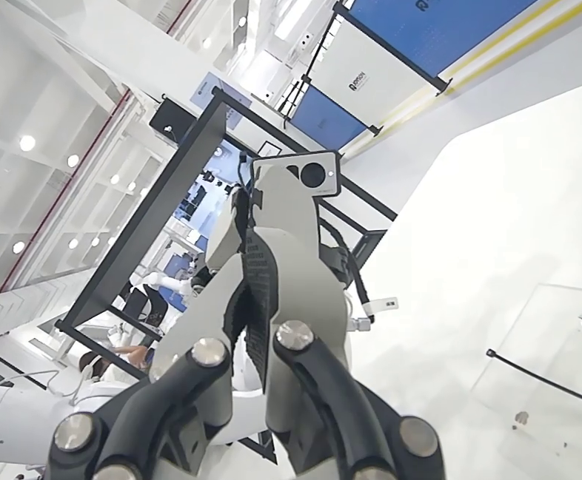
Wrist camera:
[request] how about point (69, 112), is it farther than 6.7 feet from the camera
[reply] Yes.
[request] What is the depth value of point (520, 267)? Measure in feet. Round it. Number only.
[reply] 1
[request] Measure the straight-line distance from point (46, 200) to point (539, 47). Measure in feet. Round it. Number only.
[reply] 15
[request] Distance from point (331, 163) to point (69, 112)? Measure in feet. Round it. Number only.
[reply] 14
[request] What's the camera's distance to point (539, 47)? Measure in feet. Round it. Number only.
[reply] 6
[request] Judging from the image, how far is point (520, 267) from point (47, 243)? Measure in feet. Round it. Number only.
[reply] 16
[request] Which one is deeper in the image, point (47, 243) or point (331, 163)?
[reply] point (47, 243)
